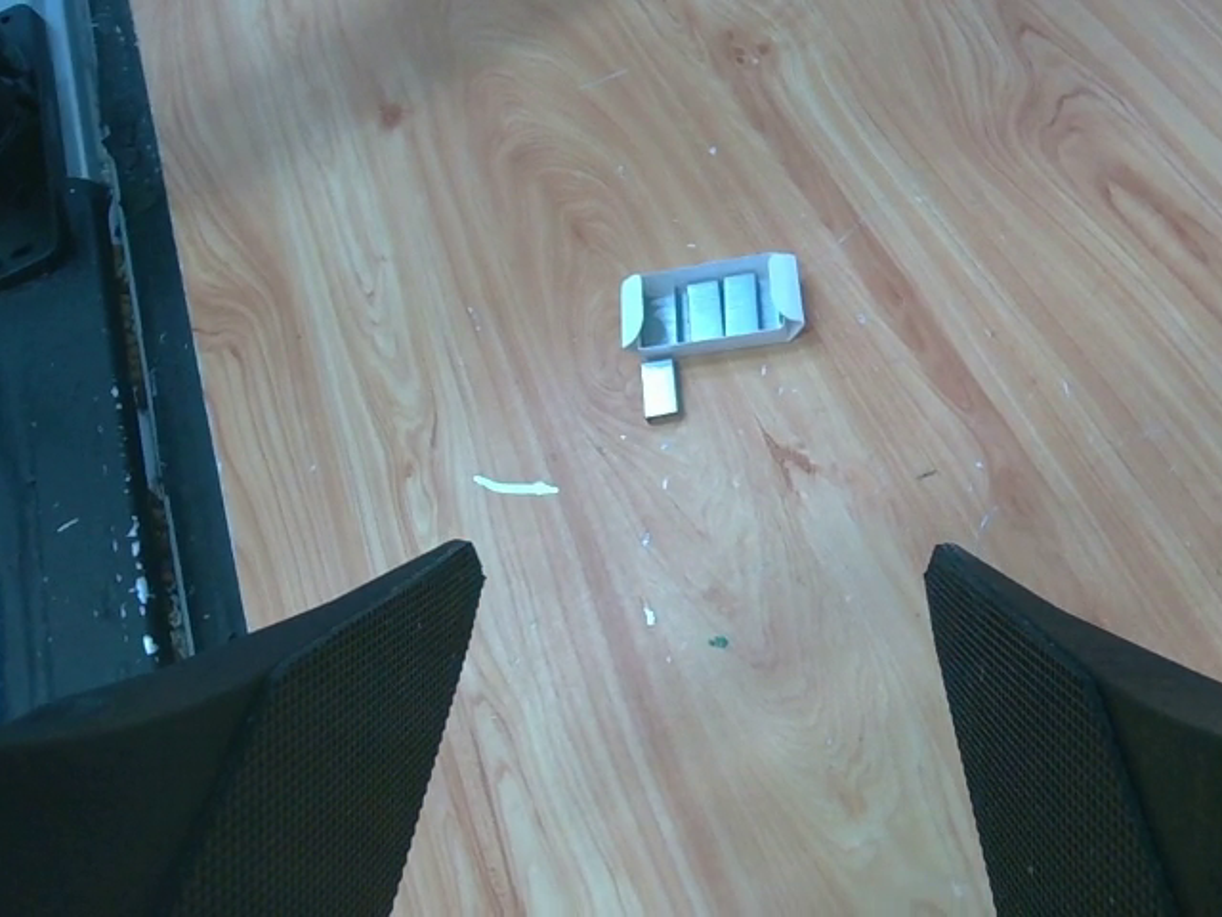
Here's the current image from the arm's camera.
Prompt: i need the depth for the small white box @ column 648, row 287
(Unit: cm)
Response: approximately 30.7 centimeters

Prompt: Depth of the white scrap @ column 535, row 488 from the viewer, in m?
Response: approximately 0.298 meters

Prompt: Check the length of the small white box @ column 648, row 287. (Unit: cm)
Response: approximately 6.4 centimeters

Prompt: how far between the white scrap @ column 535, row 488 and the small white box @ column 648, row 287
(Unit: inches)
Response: approximately 3.3 inches

